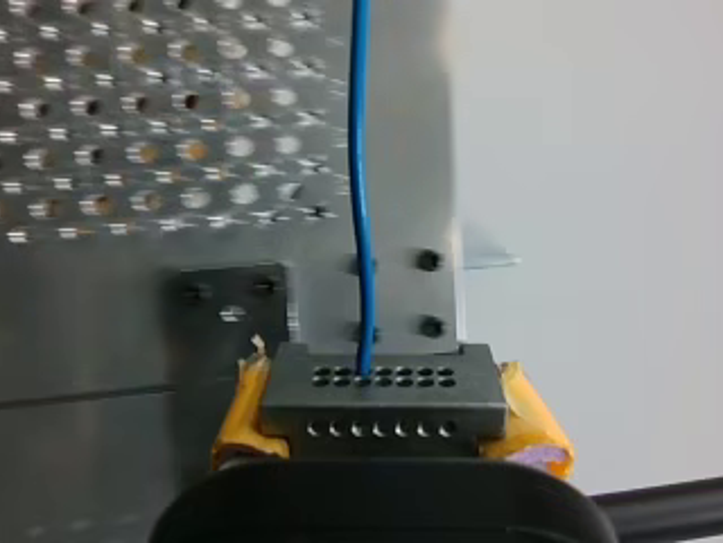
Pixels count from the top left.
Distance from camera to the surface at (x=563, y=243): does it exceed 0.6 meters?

Nope.

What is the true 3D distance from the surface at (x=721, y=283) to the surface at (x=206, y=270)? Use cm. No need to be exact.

25 centimeters.

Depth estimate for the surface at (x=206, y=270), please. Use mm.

291 millimeters.

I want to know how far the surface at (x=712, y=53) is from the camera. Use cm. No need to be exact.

33 centimeters.

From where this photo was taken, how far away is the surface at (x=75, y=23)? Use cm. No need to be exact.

28 centimeters.

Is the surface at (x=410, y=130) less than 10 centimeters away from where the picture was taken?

Nope.

